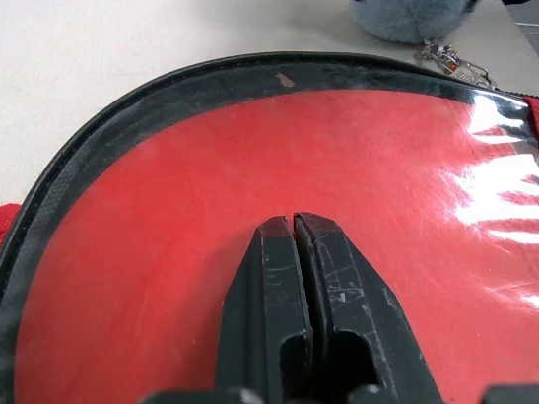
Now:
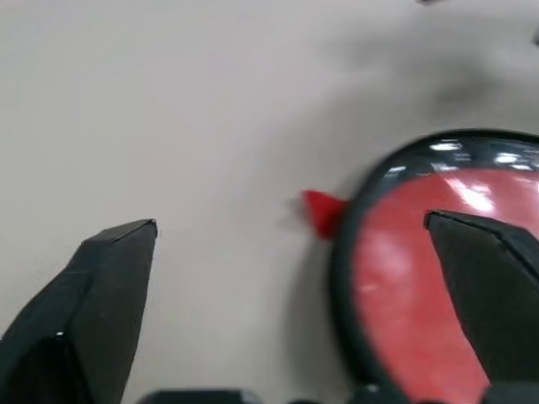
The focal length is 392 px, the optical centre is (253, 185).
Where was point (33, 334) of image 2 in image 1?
on the gripper
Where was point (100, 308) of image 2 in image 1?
on the gripper
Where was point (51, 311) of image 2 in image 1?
on the gripper
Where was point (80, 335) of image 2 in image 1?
on the gripper
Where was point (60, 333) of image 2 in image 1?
on the gripper
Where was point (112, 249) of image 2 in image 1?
on the gripper
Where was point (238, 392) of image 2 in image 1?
on the gripper
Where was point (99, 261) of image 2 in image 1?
on the gripper
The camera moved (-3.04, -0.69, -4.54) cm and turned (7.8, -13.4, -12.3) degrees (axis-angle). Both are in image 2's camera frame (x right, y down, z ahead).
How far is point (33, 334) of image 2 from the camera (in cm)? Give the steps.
Same point in image 1: it moves with the camera, so can't triangulate
Estimated depth ≈ 5.8 cm
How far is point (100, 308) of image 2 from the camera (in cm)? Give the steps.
Same point in image 1: it moves with the camera, so can't triangulate
Estimated depth ≈ 6.8 cm
